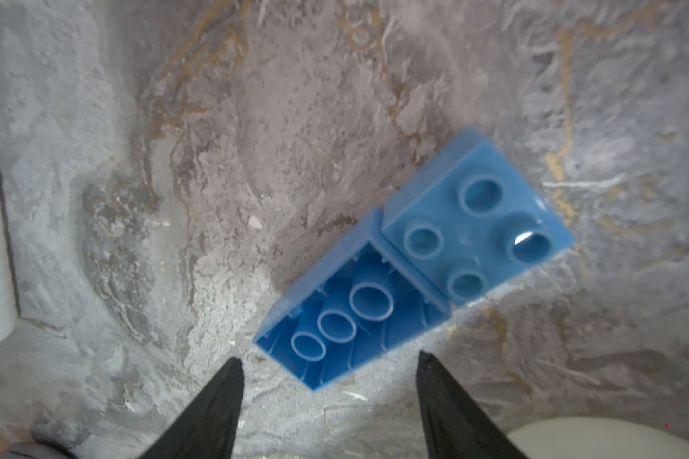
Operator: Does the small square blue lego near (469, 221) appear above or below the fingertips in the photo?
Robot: Above
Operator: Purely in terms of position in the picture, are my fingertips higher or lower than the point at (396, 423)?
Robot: Higher
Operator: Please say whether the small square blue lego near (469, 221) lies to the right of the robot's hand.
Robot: Yes
